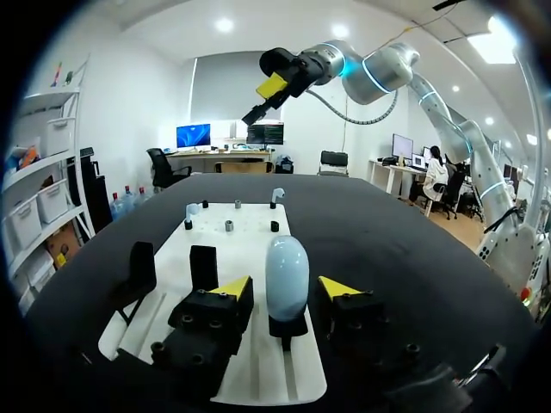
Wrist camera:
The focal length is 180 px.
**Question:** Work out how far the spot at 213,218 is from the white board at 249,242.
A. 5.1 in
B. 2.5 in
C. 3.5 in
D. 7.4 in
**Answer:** C. 3.5 in

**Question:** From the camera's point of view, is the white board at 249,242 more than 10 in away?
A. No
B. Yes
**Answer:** A. No

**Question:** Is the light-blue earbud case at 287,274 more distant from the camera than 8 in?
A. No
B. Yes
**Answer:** A. No

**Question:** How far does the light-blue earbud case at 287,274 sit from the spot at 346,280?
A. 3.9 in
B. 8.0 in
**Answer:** A. 3.9 in

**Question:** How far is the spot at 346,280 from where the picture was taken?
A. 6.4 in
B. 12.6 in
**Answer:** A. 6.4 in

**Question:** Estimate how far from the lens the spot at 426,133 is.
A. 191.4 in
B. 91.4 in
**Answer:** B. 91.4 in

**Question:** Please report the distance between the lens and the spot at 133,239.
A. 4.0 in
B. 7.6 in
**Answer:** B. 7.6 in

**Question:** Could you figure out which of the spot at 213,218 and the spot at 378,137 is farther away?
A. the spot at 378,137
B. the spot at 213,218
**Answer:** A. the spot at 378,137

